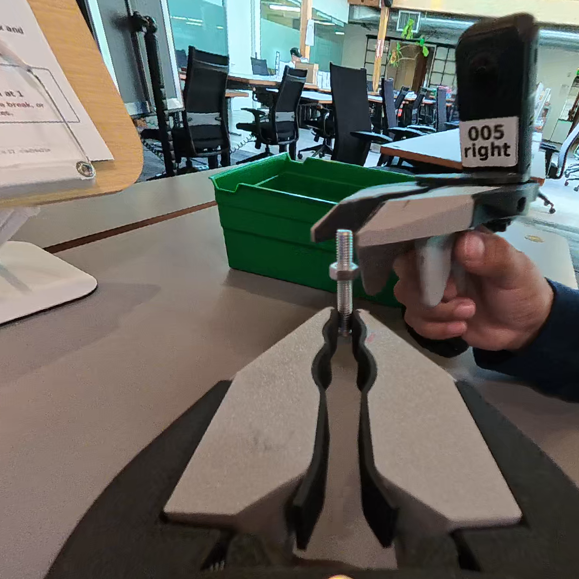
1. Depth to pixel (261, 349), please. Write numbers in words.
thirty-two centimetres
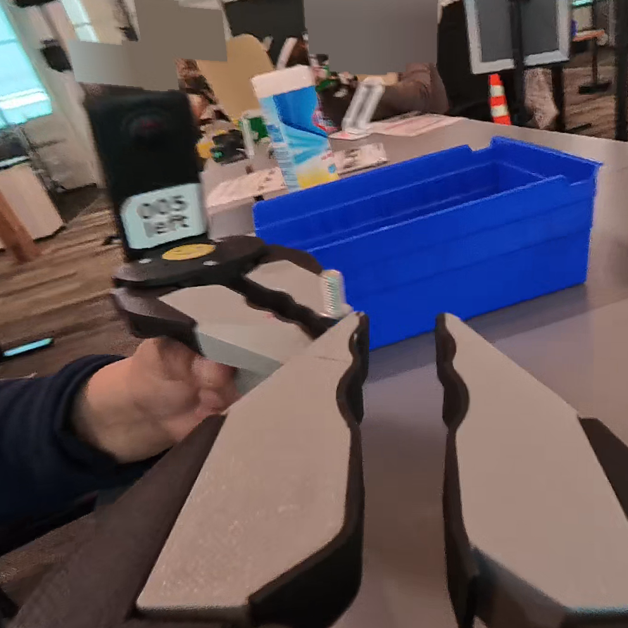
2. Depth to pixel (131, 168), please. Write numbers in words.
twenty-seven centimetres
